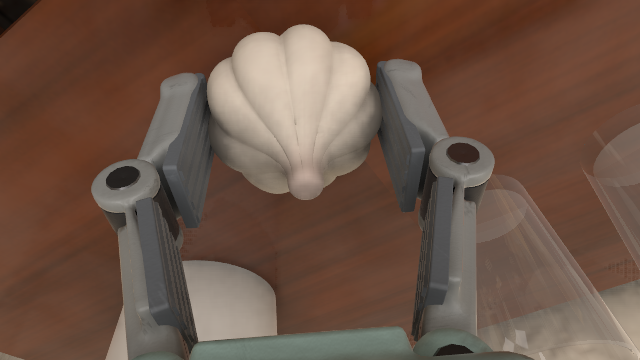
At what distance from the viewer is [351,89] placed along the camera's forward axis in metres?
0.119

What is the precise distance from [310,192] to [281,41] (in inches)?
1.72

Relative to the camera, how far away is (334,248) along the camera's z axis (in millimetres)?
275

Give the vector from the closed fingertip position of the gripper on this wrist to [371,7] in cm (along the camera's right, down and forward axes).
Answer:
(2.8, -4.8, 3.0)

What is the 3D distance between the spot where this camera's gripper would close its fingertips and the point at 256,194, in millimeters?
107

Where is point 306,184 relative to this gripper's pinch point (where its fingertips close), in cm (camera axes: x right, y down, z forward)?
(0.4, 2.0, -2.6)

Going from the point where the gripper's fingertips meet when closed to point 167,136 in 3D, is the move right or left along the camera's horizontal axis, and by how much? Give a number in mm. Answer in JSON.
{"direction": "left", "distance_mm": 32}

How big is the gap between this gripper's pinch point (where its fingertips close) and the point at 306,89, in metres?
0.023

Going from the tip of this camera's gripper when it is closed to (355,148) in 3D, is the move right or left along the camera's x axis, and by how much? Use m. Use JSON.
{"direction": "right", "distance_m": 0.019}

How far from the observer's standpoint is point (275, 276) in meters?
0.294

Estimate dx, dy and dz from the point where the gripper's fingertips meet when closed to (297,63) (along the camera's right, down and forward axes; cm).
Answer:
(0.2, -1.2, -2.2)

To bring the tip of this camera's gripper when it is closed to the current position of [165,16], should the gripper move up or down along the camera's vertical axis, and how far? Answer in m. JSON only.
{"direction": "up", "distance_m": 0.043}

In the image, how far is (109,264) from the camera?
27.2 cm

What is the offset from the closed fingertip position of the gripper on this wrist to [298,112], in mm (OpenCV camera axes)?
(2, 1, -21)

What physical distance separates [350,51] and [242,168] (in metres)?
0.047

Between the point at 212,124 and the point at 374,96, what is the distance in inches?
1.99

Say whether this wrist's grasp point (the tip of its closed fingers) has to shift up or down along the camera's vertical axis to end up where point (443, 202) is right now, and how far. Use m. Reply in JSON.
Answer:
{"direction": "down", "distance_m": 0.024}

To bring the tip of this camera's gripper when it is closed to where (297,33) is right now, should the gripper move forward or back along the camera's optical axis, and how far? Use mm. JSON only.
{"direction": "back", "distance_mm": 17}

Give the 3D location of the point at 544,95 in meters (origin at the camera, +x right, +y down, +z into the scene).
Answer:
(0.105, -0.040, 0.200)

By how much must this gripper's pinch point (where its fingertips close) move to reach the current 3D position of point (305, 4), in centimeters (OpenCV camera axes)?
(0.2, -4.8, 2.8)
